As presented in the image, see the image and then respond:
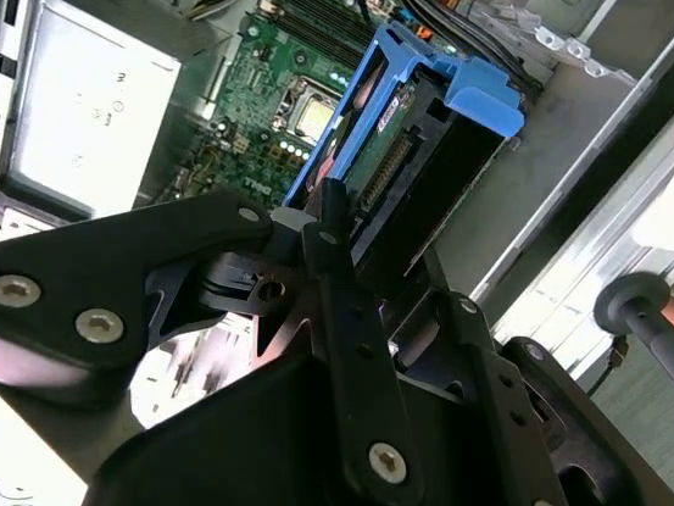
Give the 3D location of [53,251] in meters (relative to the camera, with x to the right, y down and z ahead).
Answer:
(-0.045, 0.000, 0.075)

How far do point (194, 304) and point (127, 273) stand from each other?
0.027 m

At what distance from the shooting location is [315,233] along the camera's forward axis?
116 millimetres

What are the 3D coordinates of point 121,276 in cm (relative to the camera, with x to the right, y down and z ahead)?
(-3.5, 0.4, 7.7)

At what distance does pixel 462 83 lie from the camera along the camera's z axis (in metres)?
0.111

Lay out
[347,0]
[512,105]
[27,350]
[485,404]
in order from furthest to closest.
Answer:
[347,0] → [512,105] → [485,404] → [27,350]

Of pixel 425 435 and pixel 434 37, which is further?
pixel 434 37

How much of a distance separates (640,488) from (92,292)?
0.328ft

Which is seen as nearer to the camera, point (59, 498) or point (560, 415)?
point (59, 498)

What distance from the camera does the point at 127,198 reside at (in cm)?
31.3

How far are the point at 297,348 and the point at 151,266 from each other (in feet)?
0.104

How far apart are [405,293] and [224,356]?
47.3cm

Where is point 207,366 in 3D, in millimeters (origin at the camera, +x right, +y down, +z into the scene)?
(-155, 136, 576)

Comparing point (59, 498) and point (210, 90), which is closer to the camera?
point (59, 498)

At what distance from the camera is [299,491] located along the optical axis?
0.063m

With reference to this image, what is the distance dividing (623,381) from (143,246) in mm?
2088

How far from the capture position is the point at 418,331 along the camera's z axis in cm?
12.7

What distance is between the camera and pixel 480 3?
1.105ft

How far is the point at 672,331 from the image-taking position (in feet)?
1.594

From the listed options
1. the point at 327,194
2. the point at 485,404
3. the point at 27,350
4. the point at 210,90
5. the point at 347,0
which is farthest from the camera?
the point at 210,90

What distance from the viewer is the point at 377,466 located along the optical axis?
0.210 ft

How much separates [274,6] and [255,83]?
6.5cm

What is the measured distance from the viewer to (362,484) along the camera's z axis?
6.0cm
